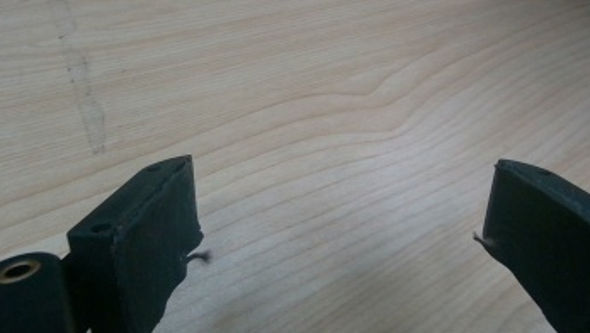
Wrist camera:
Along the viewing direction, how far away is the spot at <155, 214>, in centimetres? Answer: 7.8 cm.
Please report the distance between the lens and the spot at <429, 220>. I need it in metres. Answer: 0.137 m.
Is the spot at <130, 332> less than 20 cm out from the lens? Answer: Yep.
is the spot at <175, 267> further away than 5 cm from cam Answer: Yep.
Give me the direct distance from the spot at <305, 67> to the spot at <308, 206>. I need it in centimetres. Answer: 8.5 cm.
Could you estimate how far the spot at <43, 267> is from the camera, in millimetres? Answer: 64 mm.
